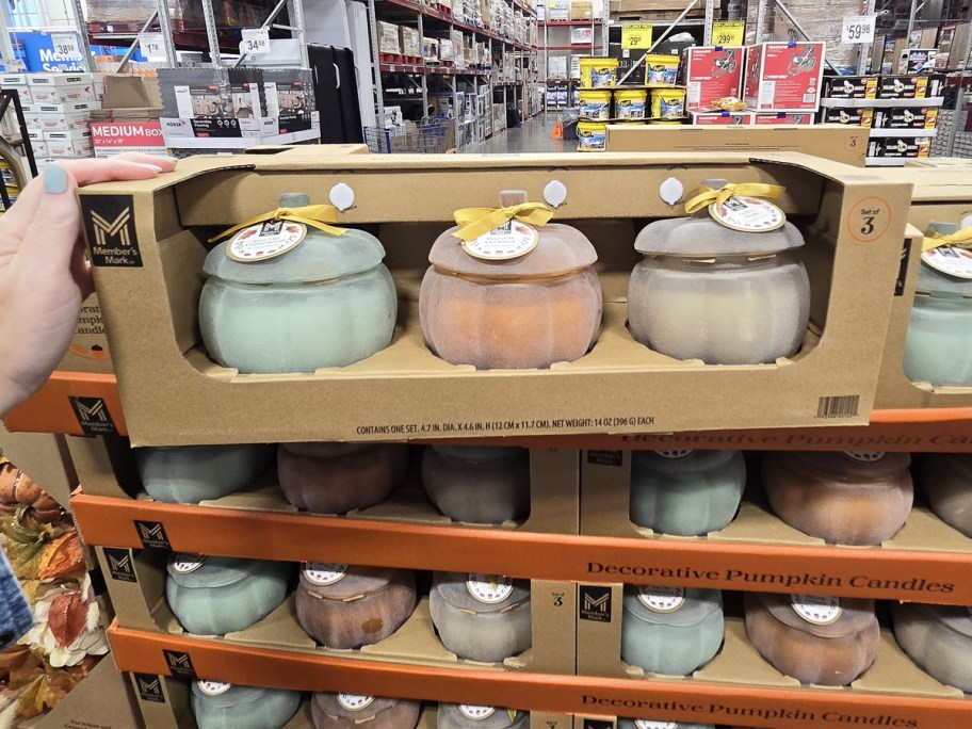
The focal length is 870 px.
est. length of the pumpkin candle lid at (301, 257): 4.3 inches
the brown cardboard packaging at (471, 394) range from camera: 19.4 inches
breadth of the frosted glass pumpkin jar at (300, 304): 4.7 inches
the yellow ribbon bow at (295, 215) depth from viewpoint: 21.5 inches
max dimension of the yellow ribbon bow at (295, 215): 3.2 inches
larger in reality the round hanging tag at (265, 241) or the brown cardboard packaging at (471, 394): The brown cardboard packaging
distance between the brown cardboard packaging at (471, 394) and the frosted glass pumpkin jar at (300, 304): 4.7 inches
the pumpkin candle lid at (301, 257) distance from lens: 20.7 inches
